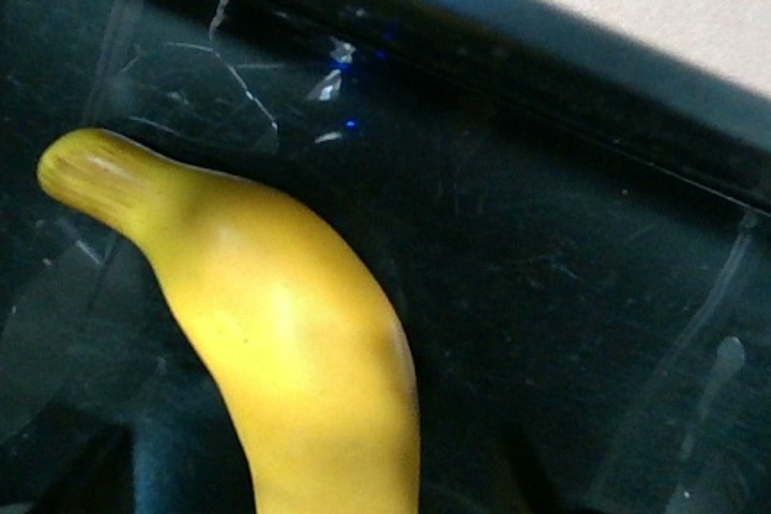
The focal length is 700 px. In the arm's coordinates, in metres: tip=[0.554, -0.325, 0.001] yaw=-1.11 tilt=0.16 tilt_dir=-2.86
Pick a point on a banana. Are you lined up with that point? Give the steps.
Banana: at (294, 332)
Spot straight below the gripper: (314, 445)
Gap right in the picture ≈ 0.001 m
Gap up in the picture ≈ 0.045 m
Picture right, in the arm's axes = (cos(yaw), sin(yaw)) = (cos(-1.11), sin(-1.11)) = (0.445, -0.896)
Picture up, in the arm's axes = (-sin(yaw), cos(yaw)) = (0.896, 0.445)
Move = gap right × picture right + gap up × picture up = 0.001 × (0.445, -0.896) + 0.045 × (0.896, 0.445) = (0.041, 0.019) m
New position = tip + move = (0.554, -0.325) + (0.041, 0.019) = (0.595, -0.306) m
Distance to move = √(0.041² + 0.019²) = 0.045 m
Lined up (within 0.02 m)? 0.045 ≥ 0.02, so no
